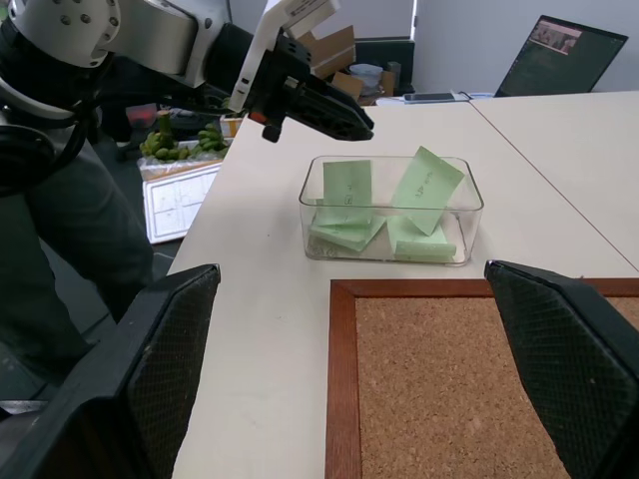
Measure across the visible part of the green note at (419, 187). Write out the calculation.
Real size ≈ 4.6 cm
Endpoints: (402, 178), (446, 202)
Apparent size = √((446 − 402)² + (202 − 178)²) = 50 px
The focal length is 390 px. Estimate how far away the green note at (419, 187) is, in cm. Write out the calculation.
Distance from the camera = focal length × real size ÷ apparent size = 390 × 4.6 ÷ 50 = 35.9 cm
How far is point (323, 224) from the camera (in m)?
0.344
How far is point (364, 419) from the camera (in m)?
0.212
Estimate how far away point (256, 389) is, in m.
0.237
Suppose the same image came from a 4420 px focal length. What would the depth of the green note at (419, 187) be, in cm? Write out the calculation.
Distance from the camera = focal length × real size ÷ apparent size = 4420 × 4.6 ÷ 50 = 406.6 cm
